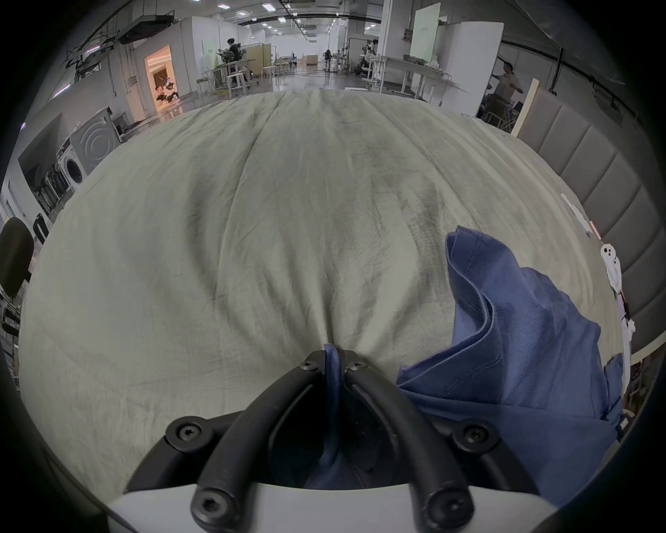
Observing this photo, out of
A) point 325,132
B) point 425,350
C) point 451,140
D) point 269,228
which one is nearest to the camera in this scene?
point 425,350

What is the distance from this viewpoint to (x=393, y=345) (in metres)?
0.11

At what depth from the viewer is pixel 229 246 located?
129 millimetres

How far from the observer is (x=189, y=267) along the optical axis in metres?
0.12

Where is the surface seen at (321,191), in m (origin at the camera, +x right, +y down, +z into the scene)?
(-0.010, -0.066, 0.164)

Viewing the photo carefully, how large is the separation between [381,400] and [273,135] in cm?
30.4

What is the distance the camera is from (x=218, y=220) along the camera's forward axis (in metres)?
0.14

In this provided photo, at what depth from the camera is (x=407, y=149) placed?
8.88 inches

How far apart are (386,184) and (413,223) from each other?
5.3cm

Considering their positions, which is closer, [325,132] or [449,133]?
[325,132]

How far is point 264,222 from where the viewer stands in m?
0.14

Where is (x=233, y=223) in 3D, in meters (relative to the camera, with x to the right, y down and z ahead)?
(-0.078, -0.034, 0.140)

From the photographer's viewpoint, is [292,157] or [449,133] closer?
[292,157]

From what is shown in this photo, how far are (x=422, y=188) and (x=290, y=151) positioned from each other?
15.2 centimetres

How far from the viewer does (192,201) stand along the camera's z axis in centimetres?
15.4

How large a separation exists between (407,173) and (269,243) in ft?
0.53

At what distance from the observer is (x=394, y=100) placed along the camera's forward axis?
1.398ft

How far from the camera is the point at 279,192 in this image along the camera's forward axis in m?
0.16

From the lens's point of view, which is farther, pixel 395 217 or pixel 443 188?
pixel 443 188

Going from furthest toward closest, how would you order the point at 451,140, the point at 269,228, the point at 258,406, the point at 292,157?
the point at 451,140 > the point at 292,157 > the point at 269,228 > the point at 258,406

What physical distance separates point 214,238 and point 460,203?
0.23 metres

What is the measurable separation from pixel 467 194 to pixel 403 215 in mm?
109

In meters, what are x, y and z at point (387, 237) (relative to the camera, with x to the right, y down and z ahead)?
(0.042, -0.023, 0.147)
